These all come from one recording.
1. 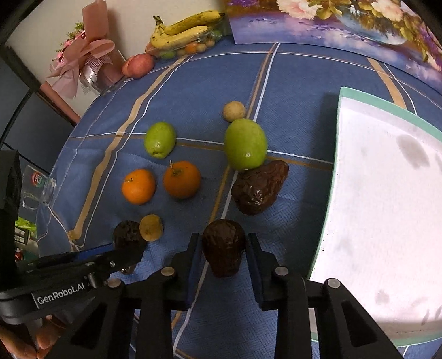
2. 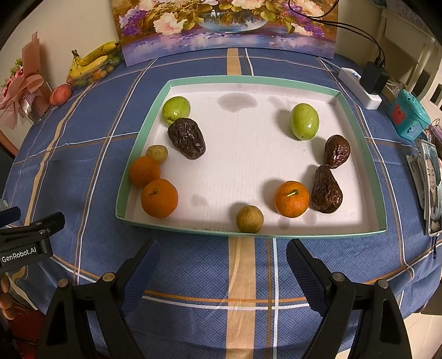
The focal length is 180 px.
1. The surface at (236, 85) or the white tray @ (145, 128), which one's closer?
white tray @ (145, 128)
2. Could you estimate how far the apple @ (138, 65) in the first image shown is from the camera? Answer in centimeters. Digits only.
36.4
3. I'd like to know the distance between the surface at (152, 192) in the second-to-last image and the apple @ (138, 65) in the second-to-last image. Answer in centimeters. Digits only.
39.8
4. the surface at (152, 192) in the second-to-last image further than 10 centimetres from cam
yes
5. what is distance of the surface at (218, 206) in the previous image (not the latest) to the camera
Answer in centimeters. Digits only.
15.9
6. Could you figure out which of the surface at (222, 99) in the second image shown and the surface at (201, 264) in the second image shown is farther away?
surface at (222, 99) in the second image shown
